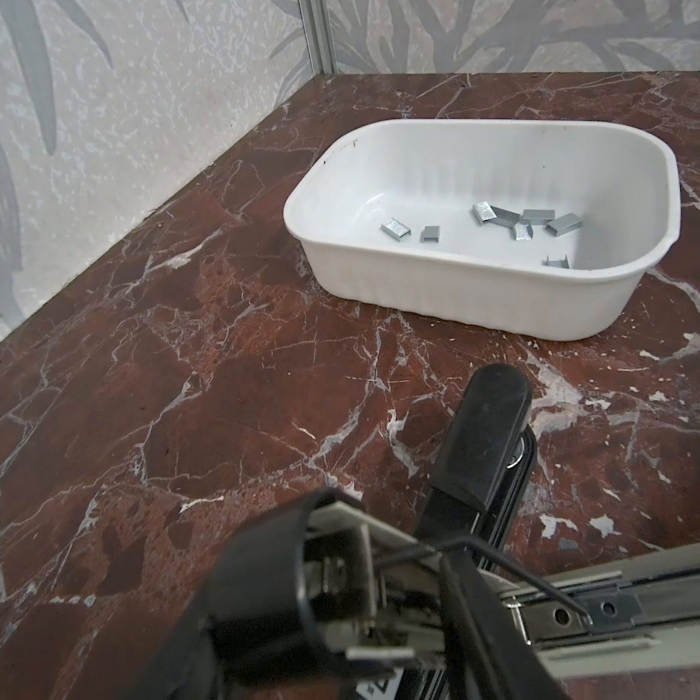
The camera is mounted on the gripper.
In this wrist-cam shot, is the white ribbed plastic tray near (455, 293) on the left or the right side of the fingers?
Right

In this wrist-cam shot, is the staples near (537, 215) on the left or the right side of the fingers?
Right

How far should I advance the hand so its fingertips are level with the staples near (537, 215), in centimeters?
Approximately 27.4 cm

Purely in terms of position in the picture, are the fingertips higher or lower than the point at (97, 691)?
Higher

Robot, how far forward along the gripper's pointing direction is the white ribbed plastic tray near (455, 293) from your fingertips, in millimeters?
Approximately 179 mm

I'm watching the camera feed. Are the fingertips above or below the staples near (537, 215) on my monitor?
Below

